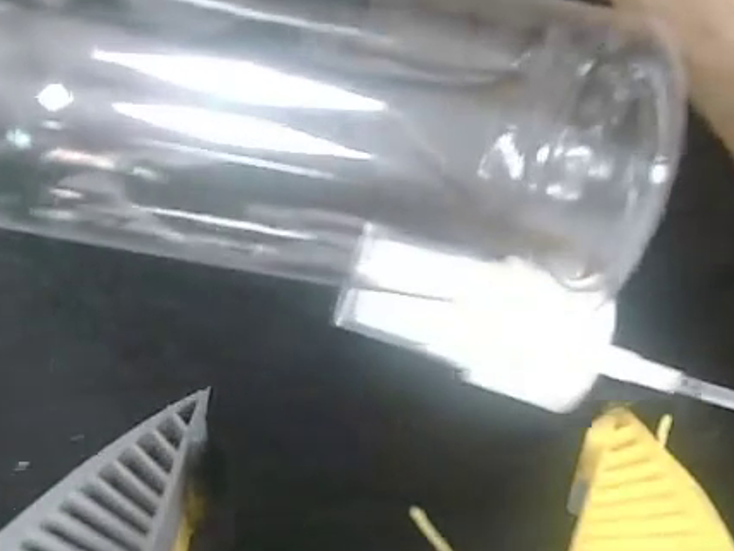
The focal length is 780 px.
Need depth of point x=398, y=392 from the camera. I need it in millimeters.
159
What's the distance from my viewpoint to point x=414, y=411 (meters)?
0.162
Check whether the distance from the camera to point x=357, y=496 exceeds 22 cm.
nope
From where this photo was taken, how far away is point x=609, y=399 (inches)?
6.4
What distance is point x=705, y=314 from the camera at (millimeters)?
157
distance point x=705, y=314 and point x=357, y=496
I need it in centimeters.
8.0
